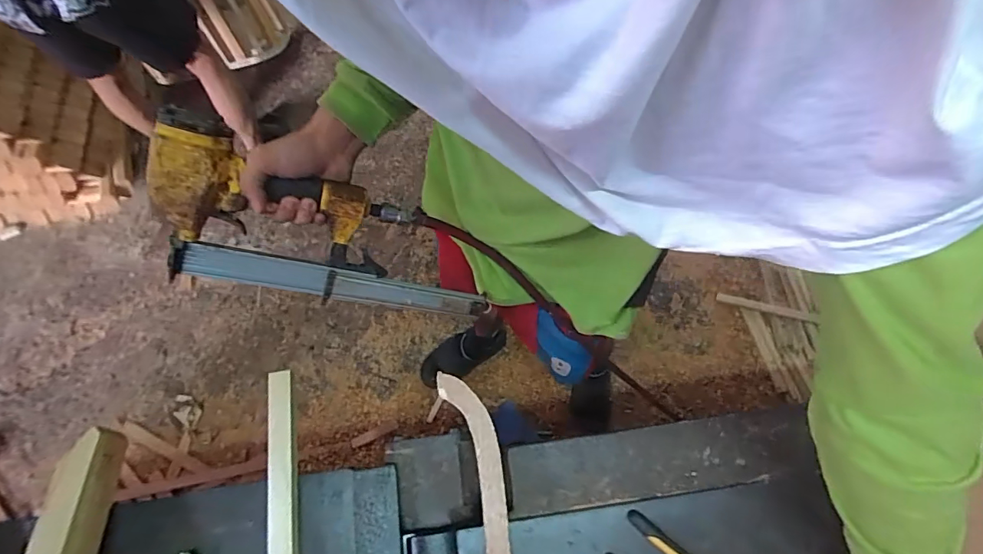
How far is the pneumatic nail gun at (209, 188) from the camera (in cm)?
53.6
